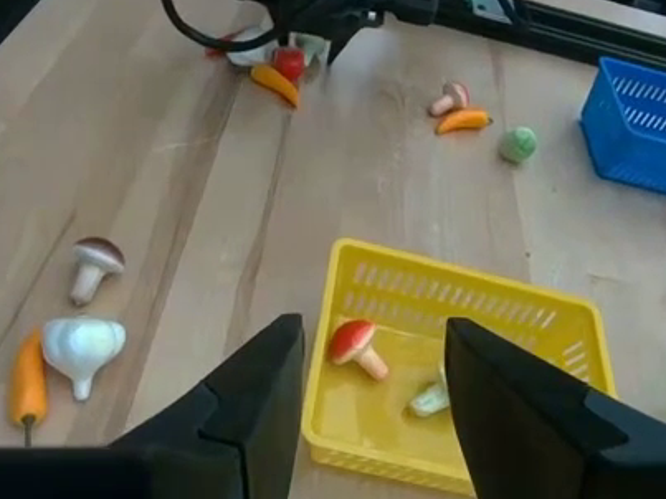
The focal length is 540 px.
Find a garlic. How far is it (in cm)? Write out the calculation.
Location: (83, 342)
Endpoints: (44, 325), (103, 365)
Apparent span = √((103 − 44)² + (365 − 325)²) = 71 px
Real span ≈ 3.3 cm
Distance = focal length × real span / apparent span = 540 × 3.3 / 71 = 25.1 cm
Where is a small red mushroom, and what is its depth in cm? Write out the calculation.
Location: (351, 341)
Endpoints: (357, 363), (371, 324)
Apparent span = √((371 − 357)² + (363 − 324)²) = 41 px
Real span ≈ 2.2 cm
Distance = focal length × real span / apparent span = 540 × 2.2 / 41 = 29.0 cm
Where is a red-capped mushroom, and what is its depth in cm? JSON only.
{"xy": [453, 101], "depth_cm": 46.5}
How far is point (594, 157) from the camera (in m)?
0.47
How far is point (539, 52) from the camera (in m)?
0.58
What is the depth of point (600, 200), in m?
0.45
